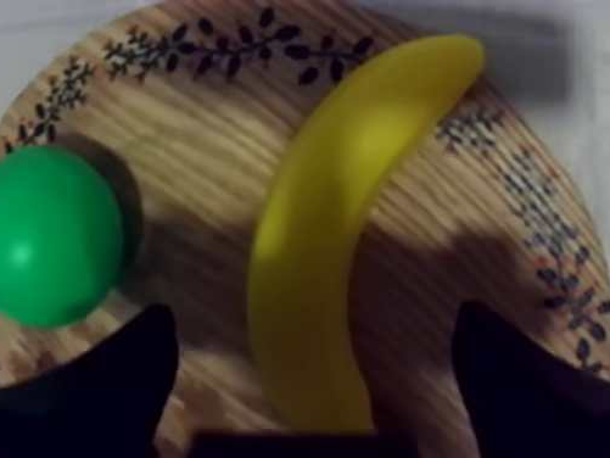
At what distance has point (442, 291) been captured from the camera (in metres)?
0.16

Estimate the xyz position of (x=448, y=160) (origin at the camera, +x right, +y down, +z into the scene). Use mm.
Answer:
(47, -23, 149)

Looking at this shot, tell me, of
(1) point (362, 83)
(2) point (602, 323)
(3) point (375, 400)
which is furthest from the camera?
(3) point (375, 400)

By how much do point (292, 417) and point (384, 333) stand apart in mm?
45

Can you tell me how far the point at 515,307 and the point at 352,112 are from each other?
0.294 ft

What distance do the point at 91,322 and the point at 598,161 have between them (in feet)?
0.70

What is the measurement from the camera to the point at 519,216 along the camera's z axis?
0.15 metres

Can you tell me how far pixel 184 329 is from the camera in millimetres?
180

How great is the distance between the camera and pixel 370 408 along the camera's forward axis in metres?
0.17

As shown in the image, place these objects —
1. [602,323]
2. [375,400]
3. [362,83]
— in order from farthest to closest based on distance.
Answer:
[375,400], [602,323], [362,83]

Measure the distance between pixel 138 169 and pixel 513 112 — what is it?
0.445ft

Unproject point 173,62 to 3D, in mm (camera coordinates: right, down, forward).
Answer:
(-48, -60, 159)

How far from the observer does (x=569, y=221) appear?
0.465 ft

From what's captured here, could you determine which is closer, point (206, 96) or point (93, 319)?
point (206, 96)

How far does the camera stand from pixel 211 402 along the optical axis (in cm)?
18.3

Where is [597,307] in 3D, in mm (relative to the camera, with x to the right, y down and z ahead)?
(103, 28, 143)

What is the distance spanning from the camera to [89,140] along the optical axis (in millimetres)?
171

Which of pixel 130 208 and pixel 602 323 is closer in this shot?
pixel 602 323

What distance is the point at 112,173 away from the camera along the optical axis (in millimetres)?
174

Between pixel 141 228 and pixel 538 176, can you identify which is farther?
pixel 141 228

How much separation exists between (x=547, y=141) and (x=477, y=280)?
57 mm

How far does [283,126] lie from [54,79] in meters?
0.10

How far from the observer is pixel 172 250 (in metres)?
0.18
